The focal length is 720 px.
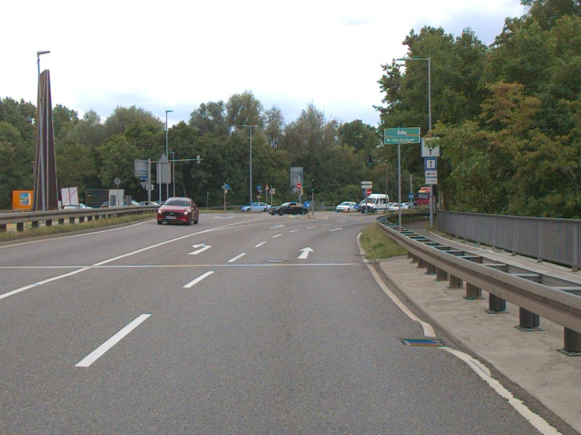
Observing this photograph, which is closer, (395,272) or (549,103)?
(395,272)

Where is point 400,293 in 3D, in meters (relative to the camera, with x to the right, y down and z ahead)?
(1.87, 1.22, 12.43)

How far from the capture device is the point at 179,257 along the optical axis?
1856 centimetres

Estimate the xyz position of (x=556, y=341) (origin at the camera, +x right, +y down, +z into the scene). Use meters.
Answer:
(2.72, 1.20, 7.59)

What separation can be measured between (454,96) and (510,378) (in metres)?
29.7

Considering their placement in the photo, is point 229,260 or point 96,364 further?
point 229,260

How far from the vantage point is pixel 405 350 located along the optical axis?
7690 millimetres

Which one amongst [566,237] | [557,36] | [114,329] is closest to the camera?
[114,329]

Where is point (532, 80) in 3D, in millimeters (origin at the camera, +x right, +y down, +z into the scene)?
(10850, -5864, 32950)

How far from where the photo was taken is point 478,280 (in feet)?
31.3

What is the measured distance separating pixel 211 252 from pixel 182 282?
7.54 meters

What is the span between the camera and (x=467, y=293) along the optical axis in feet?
37.8

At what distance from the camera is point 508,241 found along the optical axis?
65.6 feet

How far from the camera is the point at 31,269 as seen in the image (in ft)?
47.2

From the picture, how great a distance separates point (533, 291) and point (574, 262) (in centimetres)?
783

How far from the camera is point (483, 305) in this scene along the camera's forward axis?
10.2 metres

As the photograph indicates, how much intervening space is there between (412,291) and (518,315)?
3.09 metres

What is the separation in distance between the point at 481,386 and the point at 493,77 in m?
30.3

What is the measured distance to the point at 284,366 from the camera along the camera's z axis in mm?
6742

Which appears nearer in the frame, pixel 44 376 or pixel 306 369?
pixel 44 376

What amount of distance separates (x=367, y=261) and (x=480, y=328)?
34.0 feet

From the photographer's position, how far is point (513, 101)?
31.0 metres

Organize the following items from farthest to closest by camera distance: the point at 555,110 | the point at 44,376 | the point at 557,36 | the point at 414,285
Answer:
the point at 557,36 > the point at 555,110 > the point at 414,285 > the point at 44,376
